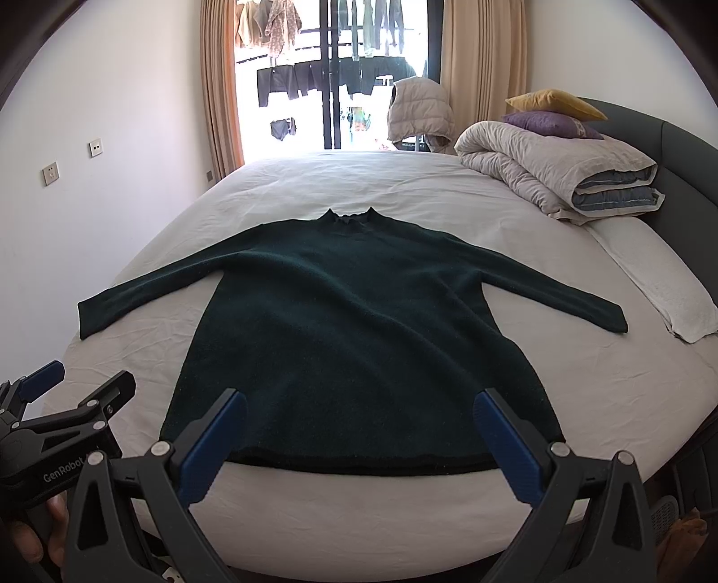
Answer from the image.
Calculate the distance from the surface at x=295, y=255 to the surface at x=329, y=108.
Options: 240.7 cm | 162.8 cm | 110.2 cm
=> 240.7 cm
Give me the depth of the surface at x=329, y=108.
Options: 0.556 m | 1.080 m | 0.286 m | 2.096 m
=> 2.096 m
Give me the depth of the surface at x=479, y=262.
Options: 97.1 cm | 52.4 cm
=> 52.4 cm
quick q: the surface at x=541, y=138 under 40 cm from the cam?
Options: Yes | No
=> No
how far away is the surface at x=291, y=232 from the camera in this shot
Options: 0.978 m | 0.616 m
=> 0.616 m
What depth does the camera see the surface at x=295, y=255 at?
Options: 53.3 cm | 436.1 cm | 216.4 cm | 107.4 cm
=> 53.3 cm
